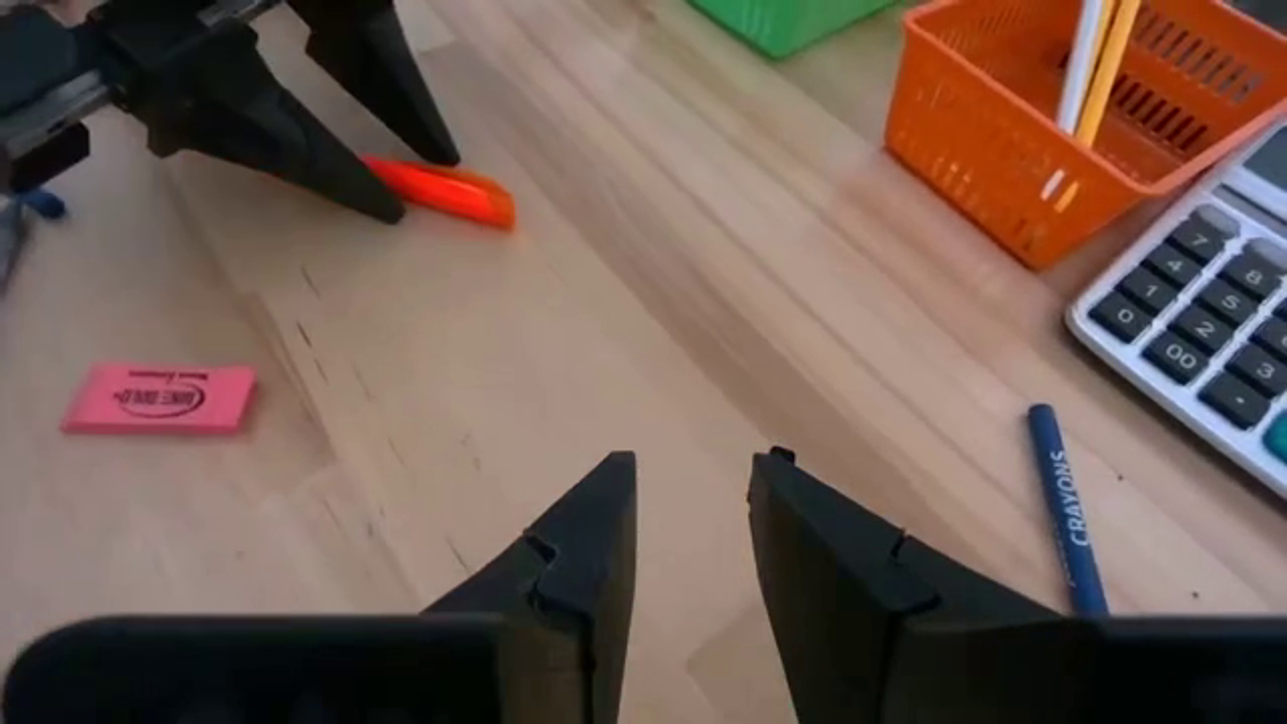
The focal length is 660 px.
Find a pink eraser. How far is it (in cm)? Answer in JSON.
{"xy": [135, 399], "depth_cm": 18.8}
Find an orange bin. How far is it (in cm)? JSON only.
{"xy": [1042, 190], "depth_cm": 23.9}
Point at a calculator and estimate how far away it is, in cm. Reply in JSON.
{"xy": [1177, 318], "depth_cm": 23.4}
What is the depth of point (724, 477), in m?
0.20
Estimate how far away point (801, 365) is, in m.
0.23
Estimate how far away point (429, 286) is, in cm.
22.8
